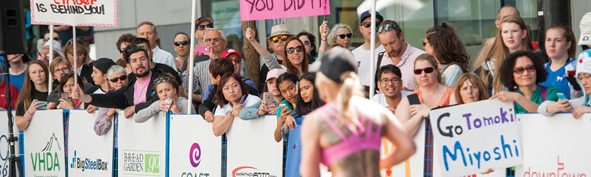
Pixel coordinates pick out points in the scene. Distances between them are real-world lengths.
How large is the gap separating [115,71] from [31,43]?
75.3 ft

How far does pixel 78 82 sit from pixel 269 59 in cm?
344

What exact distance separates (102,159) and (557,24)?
6.94 meters

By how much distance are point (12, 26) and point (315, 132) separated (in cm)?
1228

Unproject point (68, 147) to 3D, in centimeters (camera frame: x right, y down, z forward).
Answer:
(-310, 81, 1666)

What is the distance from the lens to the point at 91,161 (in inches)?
631

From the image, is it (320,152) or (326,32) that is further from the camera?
(326,32)

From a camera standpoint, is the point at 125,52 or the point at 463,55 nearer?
the point at 463,55

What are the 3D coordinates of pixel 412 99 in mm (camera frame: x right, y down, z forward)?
(1022, 95, 10617)

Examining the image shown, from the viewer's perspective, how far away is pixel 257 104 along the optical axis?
12.5 metres

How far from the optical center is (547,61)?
11.3 m

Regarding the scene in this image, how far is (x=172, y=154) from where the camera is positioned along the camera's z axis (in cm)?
1437

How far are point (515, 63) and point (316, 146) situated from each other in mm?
3919

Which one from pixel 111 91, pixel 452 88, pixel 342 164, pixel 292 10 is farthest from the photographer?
pixel 111 91

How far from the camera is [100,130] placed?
1562 cm

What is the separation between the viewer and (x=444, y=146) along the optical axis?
32.7 ft

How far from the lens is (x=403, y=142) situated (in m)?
6.64

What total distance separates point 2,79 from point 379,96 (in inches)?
436

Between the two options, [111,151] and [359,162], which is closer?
[359,162]

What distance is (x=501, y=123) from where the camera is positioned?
10.00 meters

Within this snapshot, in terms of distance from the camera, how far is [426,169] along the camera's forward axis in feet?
35.3

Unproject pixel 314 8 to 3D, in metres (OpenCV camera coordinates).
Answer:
(0.20, -0.85, 12.87)

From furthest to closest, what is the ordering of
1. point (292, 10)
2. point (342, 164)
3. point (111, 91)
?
point (111, 91) > point (292, 10) > point (342, 164)
